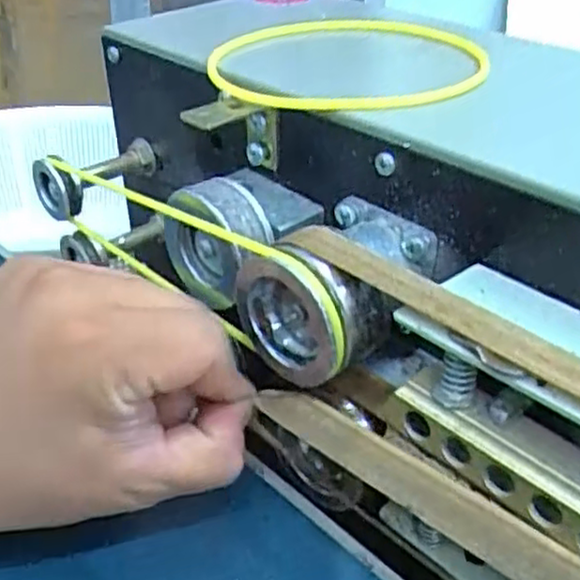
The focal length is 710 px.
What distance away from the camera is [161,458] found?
23.1cm

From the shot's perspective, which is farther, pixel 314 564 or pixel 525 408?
pixel 314 564

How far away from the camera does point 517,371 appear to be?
0.612ft

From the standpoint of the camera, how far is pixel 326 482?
0.268 meters

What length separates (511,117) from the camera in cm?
34.1

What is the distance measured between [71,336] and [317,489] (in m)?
0.113

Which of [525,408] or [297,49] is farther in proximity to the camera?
[297,49]

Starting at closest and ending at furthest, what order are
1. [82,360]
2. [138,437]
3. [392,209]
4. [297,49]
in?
[82,360] → [138,437] → [392,209] → [297,49]

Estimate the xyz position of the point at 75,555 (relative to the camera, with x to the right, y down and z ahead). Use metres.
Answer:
(-0.074, 0.091, 0.243)

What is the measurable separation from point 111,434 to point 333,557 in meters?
0.087

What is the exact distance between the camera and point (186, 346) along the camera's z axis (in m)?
0.217

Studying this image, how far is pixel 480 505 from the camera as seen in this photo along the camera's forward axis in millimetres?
207

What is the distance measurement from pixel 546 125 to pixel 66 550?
28.0 cm

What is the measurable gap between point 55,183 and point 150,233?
0.058 metres

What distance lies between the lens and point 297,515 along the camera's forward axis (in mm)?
253

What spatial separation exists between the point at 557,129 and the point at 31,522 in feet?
0.944

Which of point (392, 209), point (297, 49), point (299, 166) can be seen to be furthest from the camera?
point (297, 49)

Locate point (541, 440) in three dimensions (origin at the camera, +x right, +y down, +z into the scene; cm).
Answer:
(7.0, 4.2, 20.0)

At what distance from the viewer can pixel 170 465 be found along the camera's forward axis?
0.761 ft

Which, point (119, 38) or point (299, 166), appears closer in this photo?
point (299, 166)

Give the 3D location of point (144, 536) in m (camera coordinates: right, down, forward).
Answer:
(-0.051, 0.087, 0.249)

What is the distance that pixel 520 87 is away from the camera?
0.327 meters

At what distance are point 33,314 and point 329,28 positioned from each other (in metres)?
0.208
